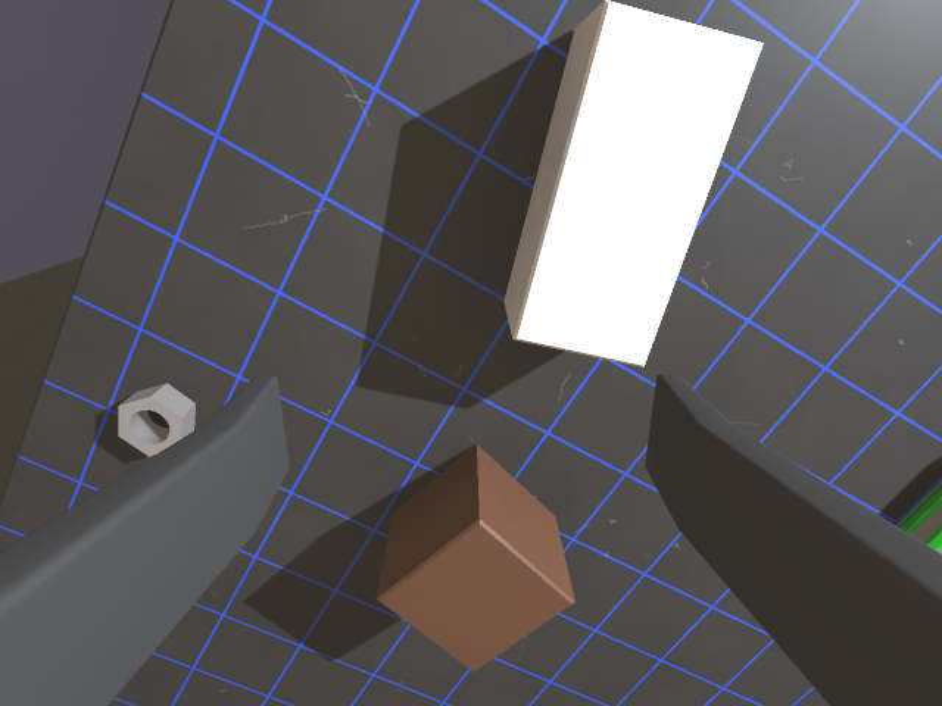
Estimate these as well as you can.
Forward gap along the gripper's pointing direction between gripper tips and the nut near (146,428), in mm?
122 millimeters in the pointing direction.

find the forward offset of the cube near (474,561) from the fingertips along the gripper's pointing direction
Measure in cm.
7.3 centimeters.

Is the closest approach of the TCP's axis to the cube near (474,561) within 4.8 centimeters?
no

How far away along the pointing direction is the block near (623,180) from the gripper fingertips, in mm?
Approximately 82 millimeters.

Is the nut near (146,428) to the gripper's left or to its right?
Easy: left.

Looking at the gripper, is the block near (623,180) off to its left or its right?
Looks like right.

